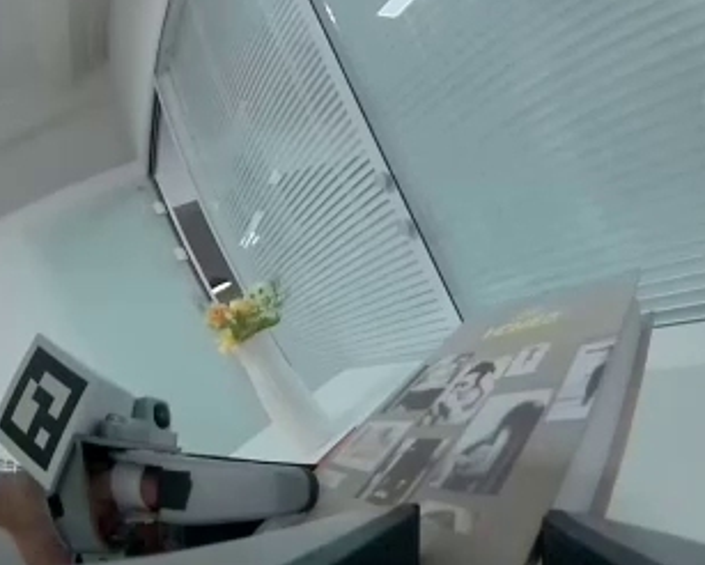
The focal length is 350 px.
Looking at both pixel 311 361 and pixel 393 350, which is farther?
pixel 311 361

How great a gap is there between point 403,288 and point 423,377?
567 millimetres

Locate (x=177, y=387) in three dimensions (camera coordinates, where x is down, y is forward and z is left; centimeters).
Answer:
(61.9, 221.2, 114.3)

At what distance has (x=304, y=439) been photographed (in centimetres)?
62.4

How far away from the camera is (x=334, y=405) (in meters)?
0.83

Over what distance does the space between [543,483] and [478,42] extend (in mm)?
560

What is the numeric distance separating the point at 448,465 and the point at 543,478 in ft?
0.13

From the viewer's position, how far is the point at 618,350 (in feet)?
0.36

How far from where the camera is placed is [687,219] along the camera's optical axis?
0.29 metres

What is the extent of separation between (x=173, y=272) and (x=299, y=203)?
70.77 inches

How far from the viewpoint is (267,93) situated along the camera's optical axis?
0.90 meters

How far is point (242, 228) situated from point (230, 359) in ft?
4.47

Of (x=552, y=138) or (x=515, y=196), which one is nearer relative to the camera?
(x=552, y=138)

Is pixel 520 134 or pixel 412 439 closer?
pixel 412 439

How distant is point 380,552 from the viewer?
82mm

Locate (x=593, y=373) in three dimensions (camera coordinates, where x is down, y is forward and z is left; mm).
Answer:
(34, 107, -91)

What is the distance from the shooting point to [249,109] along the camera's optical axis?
3.248ft

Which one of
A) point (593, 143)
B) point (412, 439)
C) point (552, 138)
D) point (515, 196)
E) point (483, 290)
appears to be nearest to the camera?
point (412, 439)

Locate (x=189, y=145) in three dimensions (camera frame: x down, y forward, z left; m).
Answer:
(-0.556, 1.453, 0.683)

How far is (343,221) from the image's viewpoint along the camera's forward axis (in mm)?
841

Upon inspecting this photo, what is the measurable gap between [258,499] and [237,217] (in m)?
1.26

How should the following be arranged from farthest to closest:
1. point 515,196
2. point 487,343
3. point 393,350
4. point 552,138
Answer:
point 393,350 → point 515,196 → point 552,138 → point 487,343

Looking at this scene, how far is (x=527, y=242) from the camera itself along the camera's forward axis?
49.5cm
